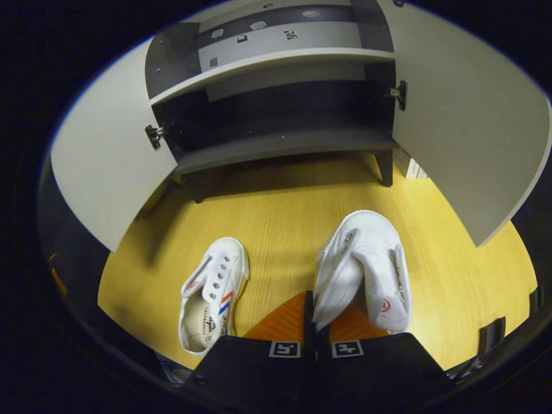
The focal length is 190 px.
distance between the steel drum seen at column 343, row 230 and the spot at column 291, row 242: No steel drum visible
can see the white shoe: Yes
depth of the wooden floor seen at column 289, row 218: 34.3 centimetres
